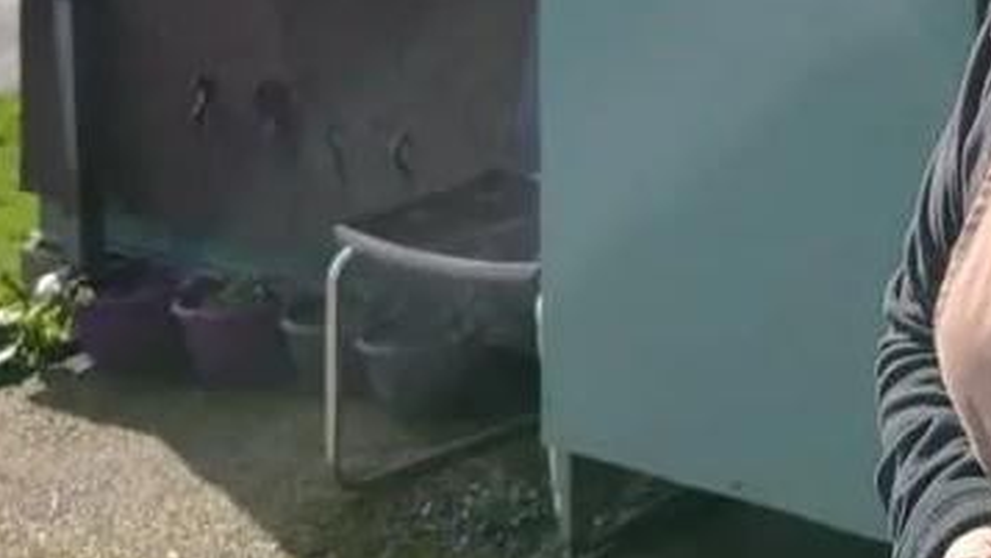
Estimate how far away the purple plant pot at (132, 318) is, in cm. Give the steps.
Edges: (72, 327), (177, 327)
Actual span ≈ 26.7 cm
Span in pixels = 177 - 72 = 105 px
Focal length ≈ 2140 px
Distance from the camera = focal length × actual span / span in pixels = 2140 × 26.7 / 105 = 544.2 cm
